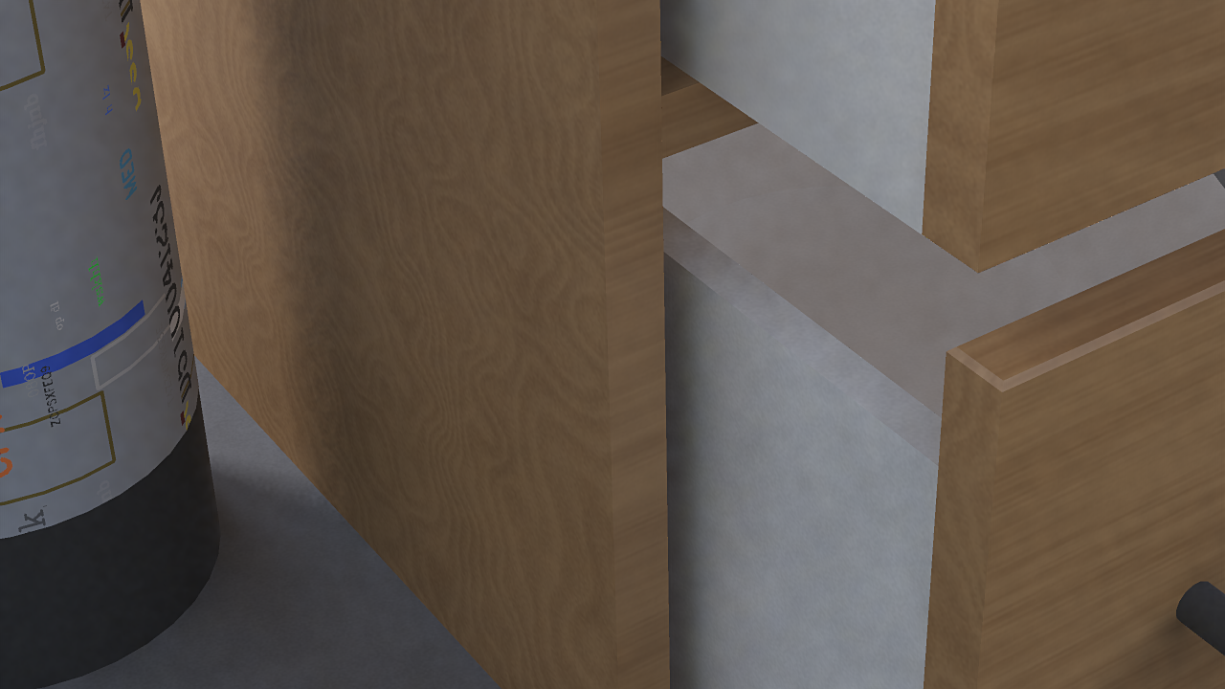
the spot at pixel (90, 532) depth (from camera) - 48 cm
the spot at pixel (262, 573) / the spot at pixel (873, 534) distance - 18 cm
the spot at pixel (262, 573) range from camera - 52 cm
camera range to the spot at pixel (792, 461) - 40 cm
sensor-to-spot at pixel (779, 82) distance - 36 cm
spatial distance the spot at pixel (792, 461) to the spot at pixel (93, 545) - 16 cm
